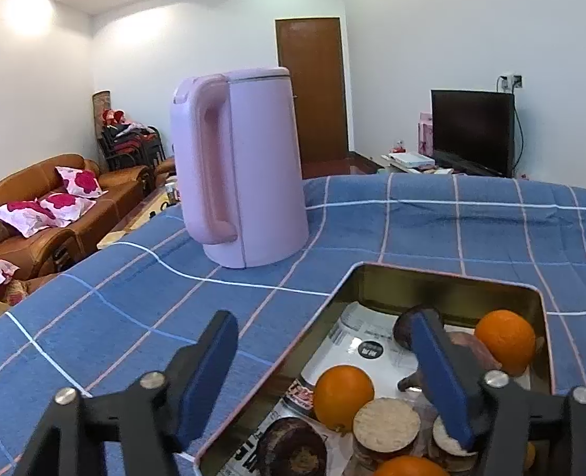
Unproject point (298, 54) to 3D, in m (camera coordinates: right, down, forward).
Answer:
(0.023, -2.424, 3.769)

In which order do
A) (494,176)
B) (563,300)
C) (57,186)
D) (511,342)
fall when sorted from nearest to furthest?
1. (511,342)
2. (563,300)
3. (494,176)
4. (57,186)

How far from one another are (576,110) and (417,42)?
162.5cm

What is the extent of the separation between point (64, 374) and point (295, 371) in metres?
0.196

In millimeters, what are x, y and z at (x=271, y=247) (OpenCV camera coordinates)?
(-24, 11, 362)

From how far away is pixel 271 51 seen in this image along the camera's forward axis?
3702 millimetres

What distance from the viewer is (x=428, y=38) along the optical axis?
1.955m

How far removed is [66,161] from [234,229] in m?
3.259

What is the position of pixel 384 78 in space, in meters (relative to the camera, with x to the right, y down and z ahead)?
(0.908, -1.641, 2.907)

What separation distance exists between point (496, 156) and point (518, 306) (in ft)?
5.165

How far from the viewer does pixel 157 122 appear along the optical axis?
382.2 centimetres

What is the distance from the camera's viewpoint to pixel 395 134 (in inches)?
115.83

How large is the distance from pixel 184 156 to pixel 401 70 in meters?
2.886

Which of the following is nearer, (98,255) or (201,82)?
(201,82)

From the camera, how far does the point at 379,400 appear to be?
0.483ft

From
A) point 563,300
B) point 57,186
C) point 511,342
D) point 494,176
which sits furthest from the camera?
point 57,186

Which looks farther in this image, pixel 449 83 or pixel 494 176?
pixel 449 83

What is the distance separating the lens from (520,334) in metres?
0.154

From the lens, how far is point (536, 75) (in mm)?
1081

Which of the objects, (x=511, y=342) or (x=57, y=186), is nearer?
(x=511, y=342)

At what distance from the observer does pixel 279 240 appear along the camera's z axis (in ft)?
1.197

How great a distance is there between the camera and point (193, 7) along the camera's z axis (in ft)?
10.859

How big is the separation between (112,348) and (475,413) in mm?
275
